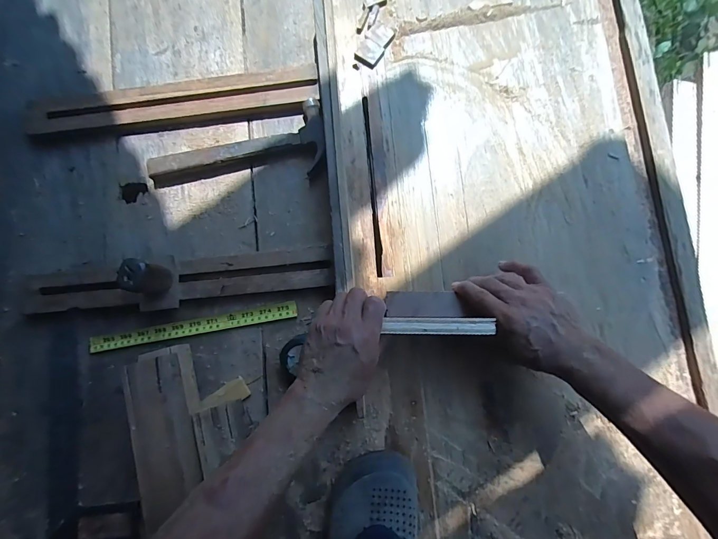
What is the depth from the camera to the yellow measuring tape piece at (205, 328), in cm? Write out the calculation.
Edges: (89, 346), (297, 308)
Actual size across the view ≈ 30.4 cm
Apparent size = √((297 − 89)² + (346 − 308)²) = 211 px
Focal length ≈ 350 px
Depth = focal length × actual size ÷ apparent size = 350 × 30.4 ÷ 211 = 50.4 cm
